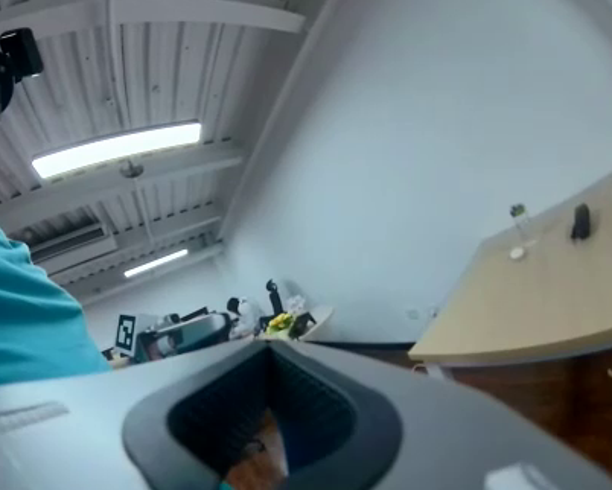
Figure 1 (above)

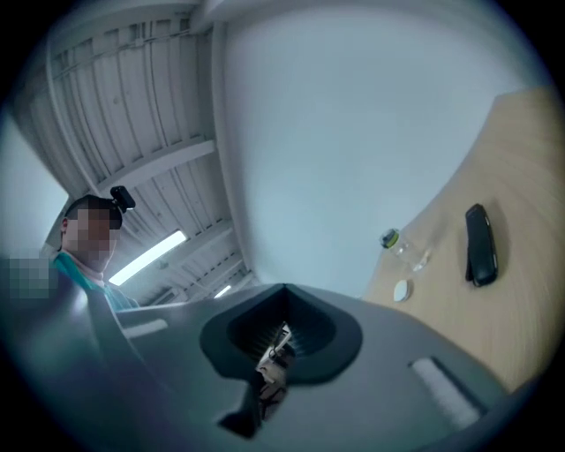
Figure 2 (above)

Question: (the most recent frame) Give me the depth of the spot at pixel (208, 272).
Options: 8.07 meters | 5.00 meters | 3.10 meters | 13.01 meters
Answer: 3.10 meters

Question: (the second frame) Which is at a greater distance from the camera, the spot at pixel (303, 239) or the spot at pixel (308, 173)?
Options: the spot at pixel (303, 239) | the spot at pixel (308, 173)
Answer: the spot at pixel (303, 239)

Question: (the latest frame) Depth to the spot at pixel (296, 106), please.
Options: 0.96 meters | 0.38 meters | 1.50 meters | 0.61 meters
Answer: 0.61 meters

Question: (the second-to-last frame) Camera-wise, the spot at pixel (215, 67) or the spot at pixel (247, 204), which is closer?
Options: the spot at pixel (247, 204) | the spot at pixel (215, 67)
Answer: the spot at pixel (215, 67)

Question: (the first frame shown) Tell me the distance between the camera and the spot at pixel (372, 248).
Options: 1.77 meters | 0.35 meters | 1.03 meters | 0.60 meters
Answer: 1.77 meters

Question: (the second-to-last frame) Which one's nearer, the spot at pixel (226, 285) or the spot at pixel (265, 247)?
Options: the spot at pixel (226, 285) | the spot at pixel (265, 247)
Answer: the spot at pixel (265, 247)

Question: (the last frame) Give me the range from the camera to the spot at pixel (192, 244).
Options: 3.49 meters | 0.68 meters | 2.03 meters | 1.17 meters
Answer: 2.03 meters

